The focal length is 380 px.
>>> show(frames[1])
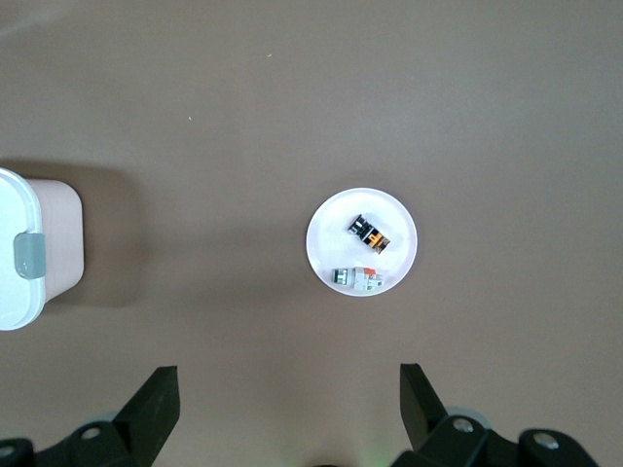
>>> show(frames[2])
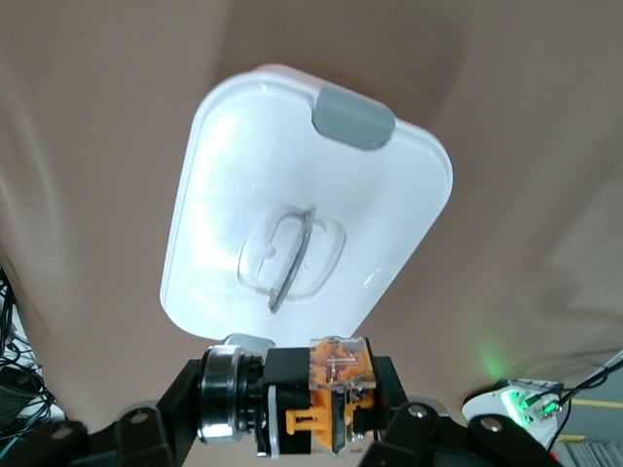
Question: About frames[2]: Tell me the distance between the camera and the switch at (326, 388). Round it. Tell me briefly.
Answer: Its depth is about 5 inches.

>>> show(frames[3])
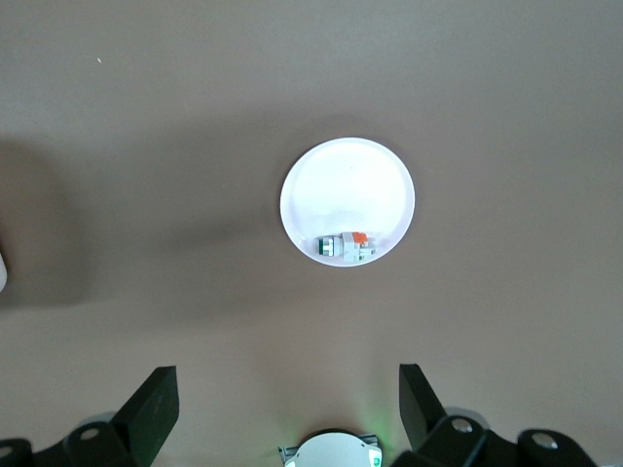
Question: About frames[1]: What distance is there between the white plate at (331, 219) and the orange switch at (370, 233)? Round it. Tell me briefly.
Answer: About 3 inches apart.

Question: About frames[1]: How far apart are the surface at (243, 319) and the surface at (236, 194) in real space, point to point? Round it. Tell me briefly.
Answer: Roughly 9 inches in a straight line.

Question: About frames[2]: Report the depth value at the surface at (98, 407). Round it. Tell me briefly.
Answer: The surface at (98, 407) sits about 34 inches away.

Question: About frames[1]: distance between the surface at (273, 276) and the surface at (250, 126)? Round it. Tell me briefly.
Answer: approx 10 inches

